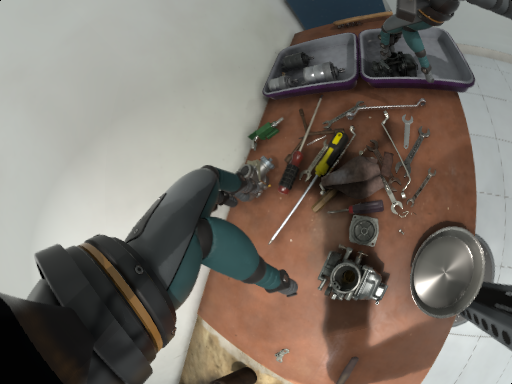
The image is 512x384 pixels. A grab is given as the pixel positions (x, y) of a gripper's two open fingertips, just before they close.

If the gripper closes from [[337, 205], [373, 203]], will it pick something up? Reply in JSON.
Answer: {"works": false, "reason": "misses"}

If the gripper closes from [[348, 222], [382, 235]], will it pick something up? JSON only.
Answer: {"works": true}

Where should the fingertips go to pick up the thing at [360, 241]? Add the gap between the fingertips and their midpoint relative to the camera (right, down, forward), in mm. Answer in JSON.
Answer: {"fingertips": [[345, 229], [383, 233]], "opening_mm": 79, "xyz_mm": [207, 75, 322]}

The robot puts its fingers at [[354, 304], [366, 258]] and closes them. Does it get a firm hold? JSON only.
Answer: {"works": true}

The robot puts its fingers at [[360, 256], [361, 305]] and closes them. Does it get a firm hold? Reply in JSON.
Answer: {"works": true}

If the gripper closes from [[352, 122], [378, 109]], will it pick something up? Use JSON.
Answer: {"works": false, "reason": "finger_hits_object"}

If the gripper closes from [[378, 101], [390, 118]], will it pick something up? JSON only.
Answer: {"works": false, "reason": "blocked"}

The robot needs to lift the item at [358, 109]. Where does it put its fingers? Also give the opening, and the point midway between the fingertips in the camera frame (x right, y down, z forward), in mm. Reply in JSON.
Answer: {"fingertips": [[370, 115], [395, 104]], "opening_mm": 77, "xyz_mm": [307, -198, 365]}

